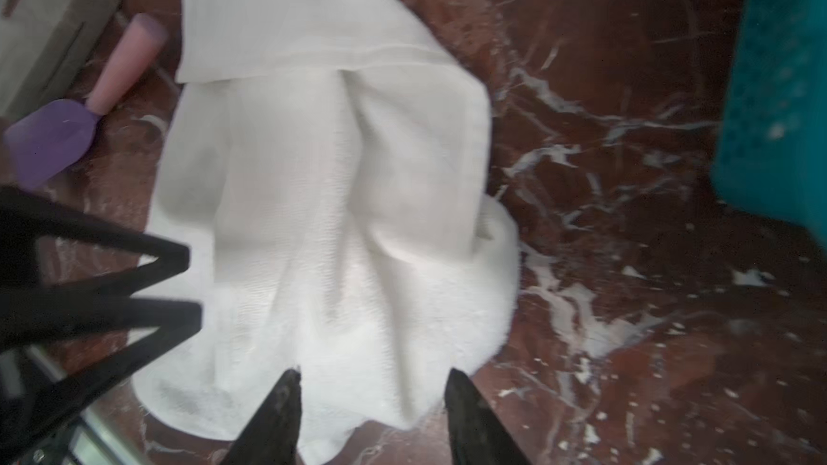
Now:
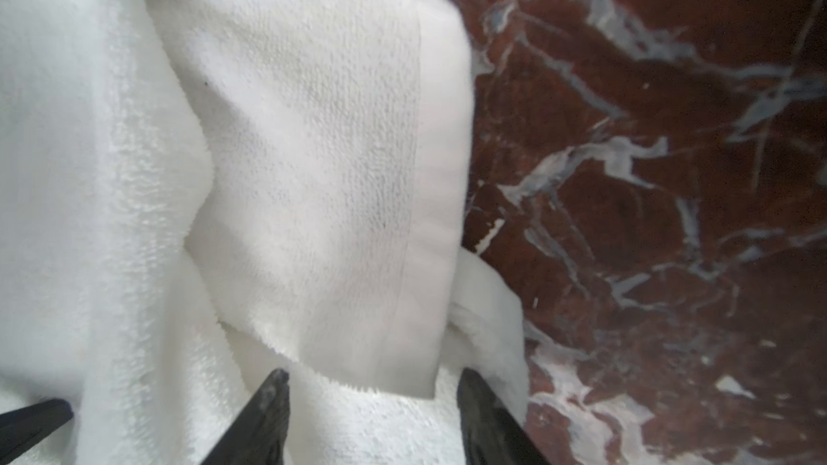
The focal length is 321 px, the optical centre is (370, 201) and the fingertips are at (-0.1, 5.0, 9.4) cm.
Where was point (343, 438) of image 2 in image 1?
[414, 304]
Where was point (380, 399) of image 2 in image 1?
[438, 282]
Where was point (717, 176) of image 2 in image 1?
[602, 162]
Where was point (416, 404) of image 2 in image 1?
[460, 277]
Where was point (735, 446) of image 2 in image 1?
[641, 311]
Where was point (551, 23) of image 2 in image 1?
[522, 97]
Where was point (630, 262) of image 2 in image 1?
[570, 204]
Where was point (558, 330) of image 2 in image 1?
[538, 245]
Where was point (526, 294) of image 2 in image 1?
[520, 224]
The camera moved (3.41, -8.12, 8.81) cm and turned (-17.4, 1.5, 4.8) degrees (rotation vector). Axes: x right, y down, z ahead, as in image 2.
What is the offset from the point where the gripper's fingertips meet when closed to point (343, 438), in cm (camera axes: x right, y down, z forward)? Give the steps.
In image 1: (414, 304)
Lens distortion: small
Without the rotation = (414, 304) rotated by (17.4, -1.5, -4.8) degrees = (408, 200)
Shift in y = 200 - 438 = -238 px
Pixels from centre = 200 - 201 = -1 px
Depth = (focal length * move down - pixels from centre * move ahead) / shift = (321 * (-8.12) - (-1) * 8.81) / (-238) = (-2606.52 - (-8.81)) / (-238) = -2597.71 / (-238) = 10.9 cm
Right of the camera ~ -0.9 cm
Down from the camera ~ 7.6 cm
Offset = (right, down, depth) - fingertips = (-0.9, 7.6, 10.9) - (-0.1, 5.0, 9.4) = (-0.8, 2.6, 1.5) cm
Would closing now pinch that exact spot? no
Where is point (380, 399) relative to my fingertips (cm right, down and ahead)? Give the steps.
In image 1: (438, 282)
Lens distortion: small
Without the rotation = (438, 282) rotated by (17.4, -1.5, -4.8) degrees = (430, 177)
Shift in y = 177 - 399 = -222 px
Pixels from centre = 177 - 201 = -24 px
Depth = (focal length * move down - pixels from centre * move ahead) / shift = (321 * (-8.12) - (-24) * 8.81) / (-222) = (-2606.52 - (-211.44)) / (-222) = -2395.08 / (-222) = 10.8 cm
Right of the camera ~ 0.4 cm
Down from the camera ~ 6.3 cm
Offset = (right, down, depth) - fingertips = (0.4, 6.3, 10.8) - (-0.1, 5.0, 9.4) = (0.5, 1.3, 1.4) cm
Would closing now pinch that exact spot? maybe
